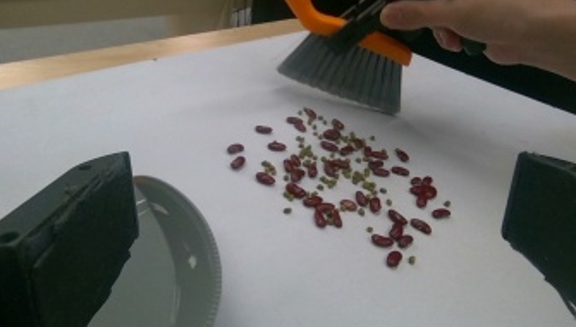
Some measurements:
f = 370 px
Point x=363, y=289 appears at a camera distance of 9.0 inches.
Point x=533, y=167 appears at a camera distance of 3.4 inches.
Point x=253, y=279 appears at a camera distance of 8.7 inches.
Point x=568, y=61 appears at a camera distance of 12.1 inches.
